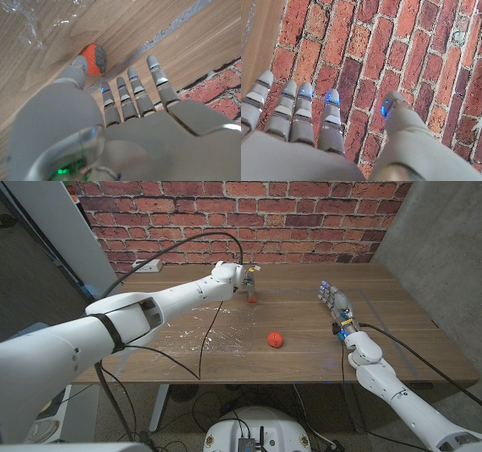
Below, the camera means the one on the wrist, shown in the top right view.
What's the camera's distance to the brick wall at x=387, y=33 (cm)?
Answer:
63.2 cm, roughly.
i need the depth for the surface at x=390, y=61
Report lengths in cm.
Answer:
Looks like 63.8 cm.
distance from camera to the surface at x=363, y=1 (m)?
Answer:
Around 0.600 m.
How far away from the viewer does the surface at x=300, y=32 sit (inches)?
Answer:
The camera is 21.1 in from the surface at x=300, y=32.
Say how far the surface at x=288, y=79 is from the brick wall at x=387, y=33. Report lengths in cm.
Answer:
I get 33.7 cm.
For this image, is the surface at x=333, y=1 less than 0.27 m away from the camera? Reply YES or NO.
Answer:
NO
